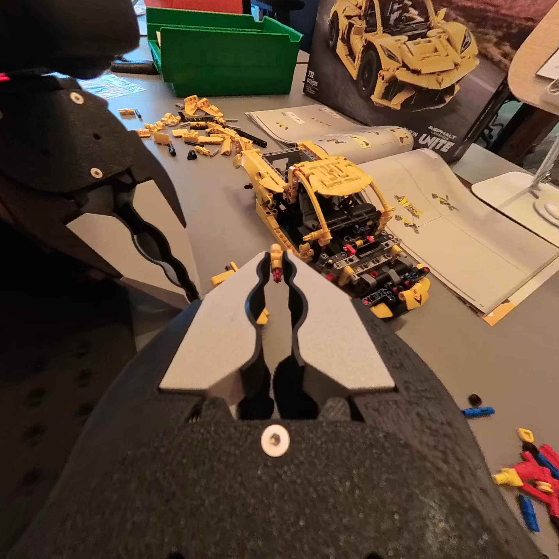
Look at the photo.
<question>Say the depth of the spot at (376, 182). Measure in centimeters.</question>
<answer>Approx. 32 centimeters.</answer>
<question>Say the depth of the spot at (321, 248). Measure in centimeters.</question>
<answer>Approx. 23 centimeters.</answer>
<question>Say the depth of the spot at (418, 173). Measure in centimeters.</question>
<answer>Approx. 34 centimeters.</answer>
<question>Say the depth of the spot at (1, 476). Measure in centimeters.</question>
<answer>Approx. 12 centimeters.</answer>
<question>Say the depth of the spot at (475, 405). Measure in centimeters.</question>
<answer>Approx. 18 centimeters.</answer>
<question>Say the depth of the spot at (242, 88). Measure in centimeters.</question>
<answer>Approx. 52 centimeters.</answer>
